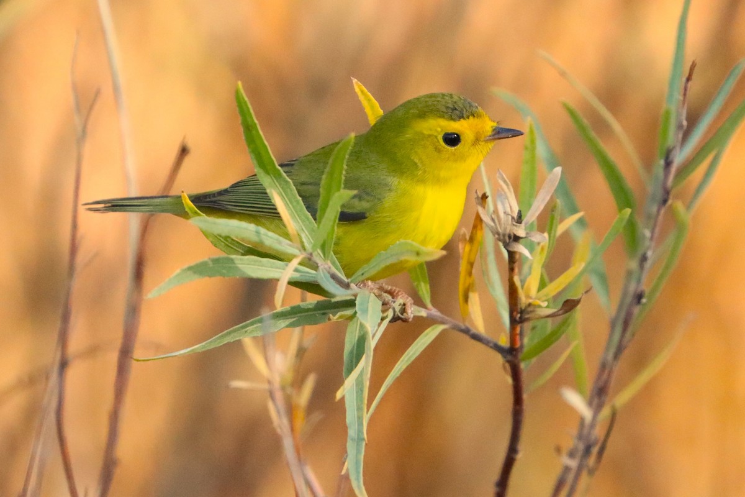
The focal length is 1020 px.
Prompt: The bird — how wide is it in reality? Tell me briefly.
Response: Around 3.9 cm, I'd say.

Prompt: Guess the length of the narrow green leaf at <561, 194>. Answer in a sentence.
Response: It's 5.5 cm long.

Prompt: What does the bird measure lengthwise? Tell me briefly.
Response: close to 11.8 cm

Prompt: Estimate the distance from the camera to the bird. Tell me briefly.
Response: Around 27.7 cm.

